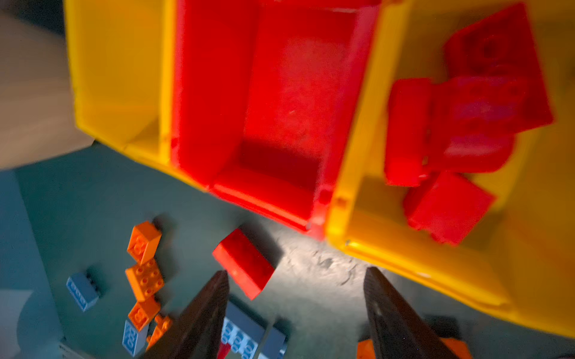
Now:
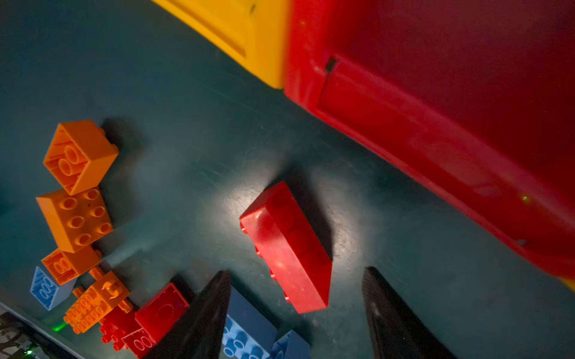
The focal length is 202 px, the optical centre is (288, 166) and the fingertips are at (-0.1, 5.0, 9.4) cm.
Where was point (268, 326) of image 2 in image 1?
[257, 327]
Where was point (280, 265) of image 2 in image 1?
[235, 272]
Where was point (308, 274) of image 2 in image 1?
[248, 274]
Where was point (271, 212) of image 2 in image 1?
[226, 246]
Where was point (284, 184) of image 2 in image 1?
[238, 229]
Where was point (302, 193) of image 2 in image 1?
[255, 234]
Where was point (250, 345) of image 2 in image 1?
[246, 339]
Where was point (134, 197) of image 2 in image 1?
[173, 259]
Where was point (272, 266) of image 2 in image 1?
[232, 274]
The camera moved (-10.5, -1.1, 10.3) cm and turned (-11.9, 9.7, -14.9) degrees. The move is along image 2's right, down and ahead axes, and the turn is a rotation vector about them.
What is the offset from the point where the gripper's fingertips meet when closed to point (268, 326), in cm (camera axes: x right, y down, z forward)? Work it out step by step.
Match in image 1: (257, 327)
Lens distortion: small
Corrected for the turn = (257, 327) rotated by (11.9, -9.7, 14.9) degrees = (194, 258)
Shift in x = 194 - 268 = -74 px
Pixels from centre = 194 - 288 = -94 px
Depth = (focal length · move right - pixels from centre · move ahead) / shift = (202 · (-10.5) - (-94) · 10.3) / (-74) = (-2121 - (-968.2)) / (-74) = -1152.8 / (-74) = 15.6 cm
Right of the camera ≈ -1.5 cm
Down from the camera ≈ 11.6 cm
Offset = (right, down, depth) - fingertips = (-1.5, 11.6, 15.6) - (-0.1, 5.0, 9.4) = (-1.4, 6.6, 6.2) cm
Is that point where the fingertips would close? no
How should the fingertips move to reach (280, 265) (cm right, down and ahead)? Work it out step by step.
Match in image 1: (235, 272)
Lens distortion: small
Corrected for the turn = (235, 272) rotated by (11.9, -9.7, 14.9) degrees = (182, 208)
Shift in x = 182 - 280 = -98 px
Pixels from centre = 182 - 288 = -106 px
Depth = (focal length · move right - pixels from centre · move ahead) / shift = (202 · (-10.5) - (-106) · 10.3) / (-98) = (-2121 - (-1091.8)) / (-98) = -1029.2 / (-98) = 10.5 cm
Right of the camera ≈ -0.4 cm
Down from the camera ≈ 4.8 cm
Offset = (right, down, depth) - fingertips = (-0.4, 4.8, 10.5) - (-0.1, 5.0, 9.4) = (-0.3, -0.2, 1.1) cm
Is that point where the fingertips would close? maybe
